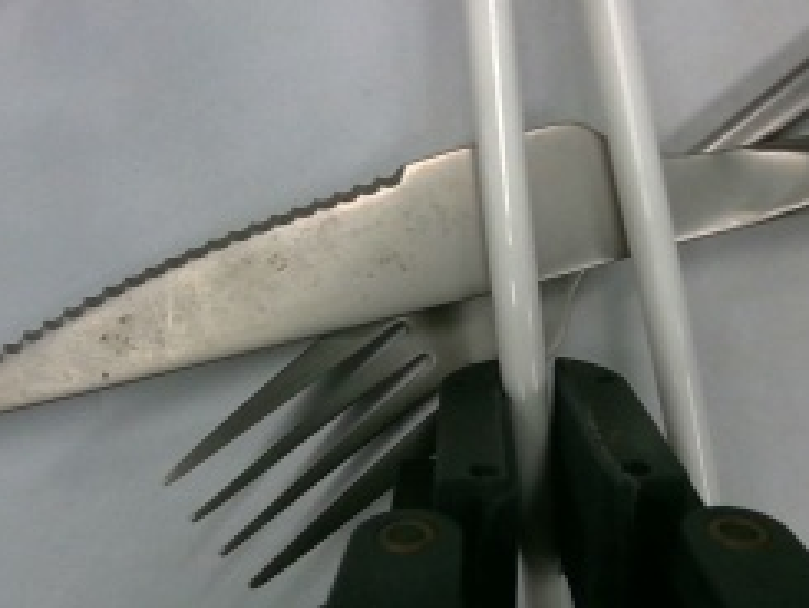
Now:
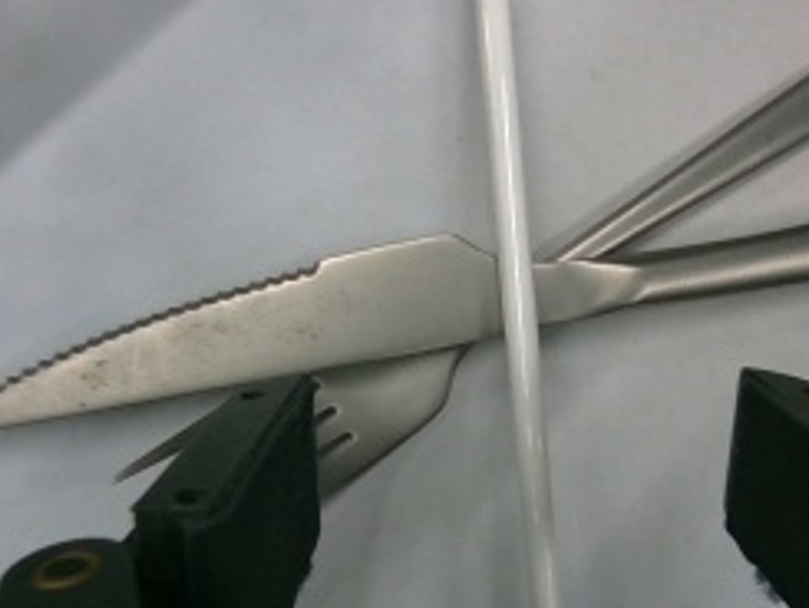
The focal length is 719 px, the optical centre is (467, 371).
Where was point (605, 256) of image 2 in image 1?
[767, 141]
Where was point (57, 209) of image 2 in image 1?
[38, 103]
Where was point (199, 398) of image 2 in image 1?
[259, 357]
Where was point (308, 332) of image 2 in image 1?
[393, 261]
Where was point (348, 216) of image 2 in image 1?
[429, 97]
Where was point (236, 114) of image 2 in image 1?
out of view
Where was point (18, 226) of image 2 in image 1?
out of view
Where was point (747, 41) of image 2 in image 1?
out of view
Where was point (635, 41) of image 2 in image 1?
out of view
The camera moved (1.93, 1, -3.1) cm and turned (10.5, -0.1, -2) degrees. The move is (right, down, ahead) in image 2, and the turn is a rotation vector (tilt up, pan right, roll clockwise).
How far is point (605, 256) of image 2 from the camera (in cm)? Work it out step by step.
In image 1: (767, 141)
Lens distortion: small
Without the rotation = (767, 141) rotated by (-10.5, 0.1, 2) degrees = (762, 290)
Parallax in x = 762 - 605 = 157 px
Pixels from centre = 762 - 467 = 295 px
Depth = (focal length * move right - pixels from centre * move ahead) / parallax = (719 * 1.93 - 295 * (-3.1)) / 157 = (1387.67 - (-914.5)) / 157 = 2302.17 / 157 = 14.7 cm
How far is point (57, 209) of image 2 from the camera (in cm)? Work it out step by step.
In image 1: (38, 103)
Lens distortion: small
Without the rotation = (38, 103) rotated by (-10.5, 0.1, 2) degrees = (68, 231)
Parallax in y = 231 - 209 = 22 px
Pixels from centre = 231 - 371 = -140 px
Depth = (focal length * move down - pixels from centre * move ahead) / parallax = (719 * 1 - (-140) * (-3.1)) / 22 = (719 - 434) / 22 = 285 / 22 = 13.0 cm
